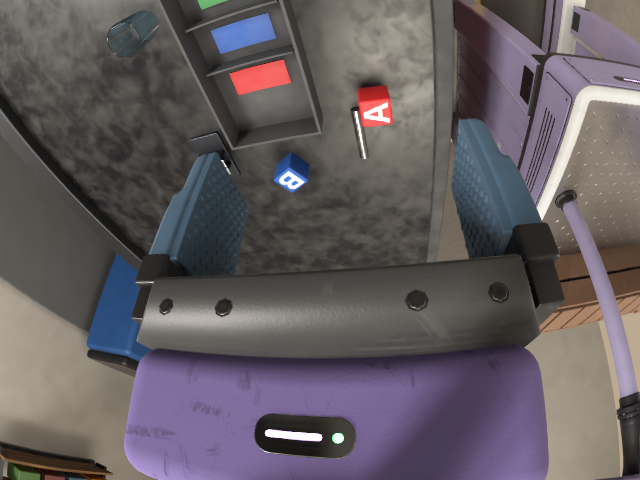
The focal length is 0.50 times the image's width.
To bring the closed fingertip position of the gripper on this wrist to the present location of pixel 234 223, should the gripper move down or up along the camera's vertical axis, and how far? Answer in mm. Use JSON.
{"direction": "down", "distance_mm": 23}

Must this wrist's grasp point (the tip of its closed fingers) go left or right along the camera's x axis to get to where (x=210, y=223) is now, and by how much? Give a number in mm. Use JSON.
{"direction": "left", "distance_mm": 50}

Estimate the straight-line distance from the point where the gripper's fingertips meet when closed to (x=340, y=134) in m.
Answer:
0.418

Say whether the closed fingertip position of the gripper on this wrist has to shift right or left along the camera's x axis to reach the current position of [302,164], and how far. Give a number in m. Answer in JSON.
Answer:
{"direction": "left", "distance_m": 0.039}

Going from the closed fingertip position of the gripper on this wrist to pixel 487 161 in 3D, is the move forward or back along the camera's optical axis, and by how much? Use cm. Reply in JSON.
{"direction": "back", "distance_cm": 4.0}

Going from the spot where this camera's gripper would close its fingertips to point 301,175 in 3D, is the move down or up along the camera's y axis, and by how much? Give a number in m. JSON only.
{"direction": "up", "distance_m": 0.082}

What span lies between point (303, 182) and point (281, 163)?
55mm

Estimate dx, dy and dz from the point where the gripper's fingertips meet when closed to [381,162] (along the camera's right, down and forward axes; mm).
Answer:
(105, -112, 436)

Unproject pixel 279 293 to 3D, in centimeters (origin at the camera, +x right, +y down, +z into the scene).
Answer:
(-0.9, 1.2, 7.0)

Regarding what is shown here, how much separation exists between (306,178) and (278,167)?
0.192 feet

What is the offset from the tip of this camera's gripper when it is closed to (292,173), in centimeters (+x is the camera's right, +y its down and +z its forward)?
(-5.5, -8.4, 40.9)

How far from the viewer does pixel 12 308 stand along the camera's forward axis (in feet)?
4.816

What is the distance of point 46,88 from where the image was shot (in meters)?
0.401

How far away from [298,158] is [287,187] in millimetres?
56

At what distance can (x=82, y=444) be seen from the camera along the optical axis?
69.28 inches

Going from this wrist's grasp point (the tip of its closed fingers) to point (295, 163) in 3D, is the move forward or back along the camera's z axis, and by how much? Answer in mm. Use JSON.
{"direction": "forward", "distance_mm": 416}

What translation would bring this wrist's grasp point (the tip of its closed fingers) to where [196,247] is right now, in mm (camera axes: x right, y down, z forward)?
(-51, 32, -23)

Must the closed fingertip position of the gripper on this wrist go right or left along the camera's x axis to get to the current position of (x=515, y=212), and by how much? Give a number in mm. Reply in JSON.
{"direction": "right", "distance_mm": 45}

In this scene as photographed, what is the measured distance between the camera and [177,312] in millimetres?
73

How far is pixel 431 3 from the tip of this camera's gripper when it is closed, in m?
0.368
